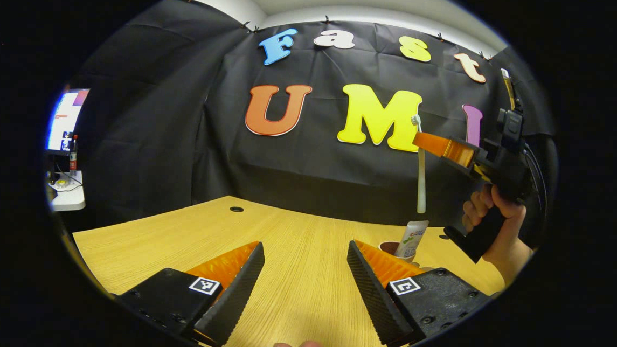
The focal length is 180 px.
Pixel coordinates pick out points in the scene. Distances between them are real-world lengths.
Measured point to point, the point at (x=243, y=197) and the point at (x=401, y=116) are 79.3cm apart.
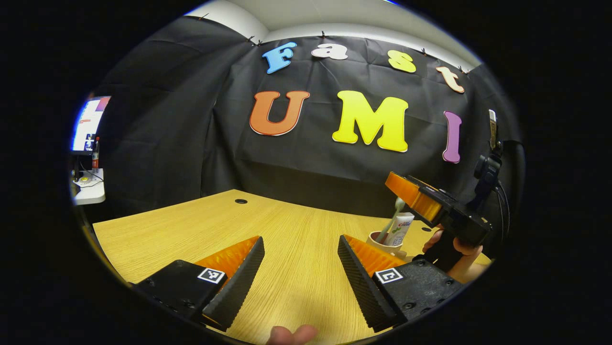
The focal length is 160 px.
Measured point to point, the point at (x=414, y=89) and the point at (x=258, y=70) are 94.7cm apart.
